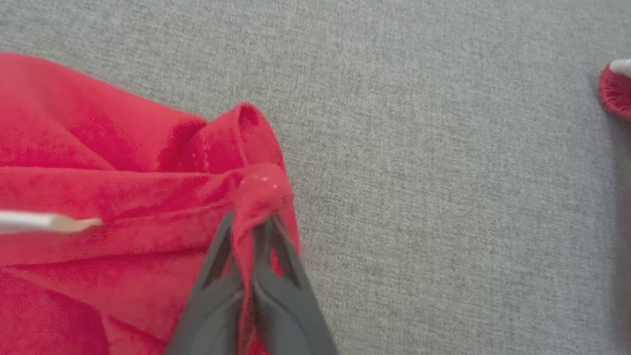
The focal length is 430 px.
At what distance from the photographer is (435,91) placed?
178mm

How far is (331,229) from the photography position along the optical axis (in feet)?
0.464

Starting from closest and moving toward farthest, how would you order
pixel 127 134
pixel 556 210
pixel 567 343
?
pixel 127 134 → pixel 567 343 → pixel 556 210

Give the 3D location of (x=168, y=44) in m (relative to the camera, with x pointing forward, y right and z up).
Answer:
(0.157, -0.054, 0.049)

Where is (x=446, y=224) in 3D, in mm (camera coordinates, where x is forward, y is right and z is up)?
(153, 44, -16)

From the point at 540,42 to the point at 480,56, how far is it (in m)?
0.036

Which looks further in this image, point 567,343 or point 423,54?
point 423,54

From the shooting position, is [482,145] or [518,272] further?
[482,145]

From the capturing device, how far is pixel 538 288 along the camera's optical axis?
15.2 centimetres

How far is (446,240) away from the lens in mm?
150

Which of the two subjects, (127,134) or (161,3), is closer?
(127,134)

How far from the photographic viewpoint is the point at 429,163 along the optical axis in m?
0.162

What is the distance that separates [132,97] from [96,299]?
0.200ft

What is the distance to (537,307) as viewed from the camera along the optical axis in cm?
14.9

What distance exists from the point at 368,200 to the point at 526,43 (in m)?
0.116

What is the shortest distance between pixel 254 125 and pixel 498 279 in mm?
96

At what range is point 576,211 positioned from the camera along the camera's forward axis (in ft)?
0.558

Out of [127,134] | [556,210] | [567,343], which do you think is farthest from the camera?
[556,210]

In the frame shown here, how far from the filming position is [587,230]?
0.550 ft

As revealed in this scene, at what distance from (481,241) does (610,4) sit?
0.562 feet

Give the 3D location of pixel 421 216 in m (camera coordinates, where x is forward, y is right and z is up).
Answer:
(0.152, 0.036, -0.014)

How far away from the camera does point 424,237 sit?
0.487ft
